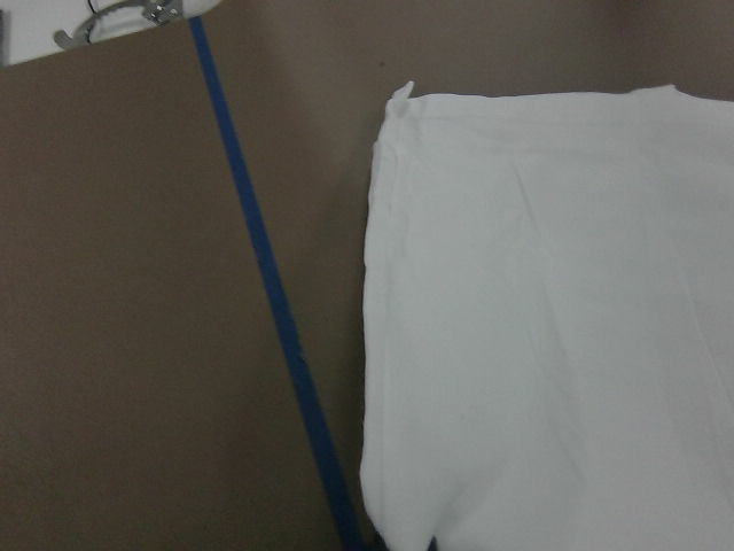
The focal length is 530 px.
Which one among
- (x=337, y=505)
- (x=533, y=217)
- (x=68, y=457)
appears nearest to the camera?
(x=337, y=505)

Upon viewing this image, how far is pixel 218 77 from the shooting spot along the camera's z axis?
41.8 centimetres

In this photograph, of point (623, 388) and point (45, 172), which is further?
point (45, 172)

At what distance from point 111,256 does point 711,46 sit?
43.5 cm

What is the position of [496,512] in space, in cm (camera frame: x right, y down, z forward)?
(5.5, 10.0, 22.8)

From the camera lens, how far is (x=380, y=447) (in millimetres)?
250

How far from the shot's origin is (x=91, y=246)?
0.342 m

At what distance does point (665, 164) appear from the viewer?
325 mm

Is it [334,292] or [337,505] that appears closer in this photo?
[337,505]

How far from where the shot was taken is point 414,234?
1.027 ft

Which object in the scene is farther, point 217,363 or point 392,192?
point 392,192

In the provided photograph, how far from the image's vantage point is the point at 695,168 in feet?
1.056

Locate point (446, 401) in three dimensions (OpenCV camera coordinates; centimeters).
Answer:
(3.8, 5.9, 25.8)

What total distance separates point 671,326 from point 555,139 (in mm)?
142

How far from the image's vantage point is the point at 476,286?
11.45 inches

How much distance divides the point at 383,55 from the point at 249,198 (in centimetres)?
16.2

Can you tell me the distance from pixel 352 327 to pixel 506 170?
14.1cm

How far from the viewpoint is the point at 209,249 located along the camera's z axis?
1.079 feet

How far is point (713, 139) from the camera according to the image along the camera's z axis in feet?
1.089

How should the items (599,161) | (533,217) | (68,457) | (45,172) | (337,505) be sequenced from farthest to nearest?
1. (45,172)
2. (599,161)
3. (533,217)
4. (68,457)
5. (337,505)

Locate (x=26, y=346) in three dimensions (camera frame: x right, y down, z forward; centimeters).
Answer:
(-19.7, 3.9, 30.7)

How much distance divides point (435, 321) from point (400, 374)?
3.5cm

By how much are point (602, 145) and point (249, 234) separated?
0.230 metres
